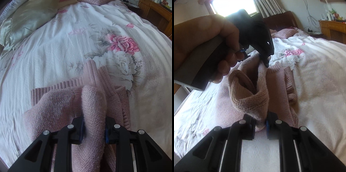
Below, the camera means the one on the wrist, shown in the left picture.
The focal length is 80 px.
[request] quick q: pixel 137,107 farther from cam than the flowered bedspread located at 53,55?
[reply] No.
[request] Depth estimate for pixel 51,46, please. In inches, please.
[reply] It's roughly 10 in from the lens.
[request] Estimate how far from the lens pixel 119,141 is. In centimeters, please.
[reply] About 5 cm from the camera.
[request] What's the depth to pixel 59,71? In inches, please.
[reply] The camera is 9 in from pixel 59,71.
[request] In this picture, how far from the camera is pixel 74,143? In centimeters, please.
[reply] The depth is 7 cm.
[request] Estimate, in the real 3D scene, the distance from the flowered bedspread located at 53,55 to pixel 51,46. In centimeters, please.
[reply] ~5 cm
